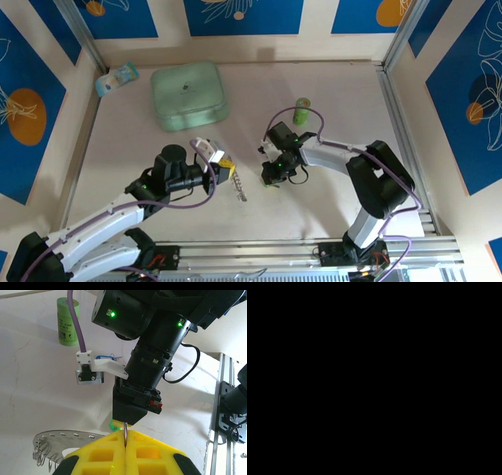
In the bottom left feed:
Where is the upright green cylinder at (67, 318) left-right relative to the gripper fingers, and how far in centimetres? Answer in JSON. Use signs: + is right. Answer: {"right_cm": -13.4}
What's the along-axis gap between the gripper tips and the upright green cylinder at (67, 318) in centimetres? Answer in JSON. Answer: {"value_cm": 31.0}
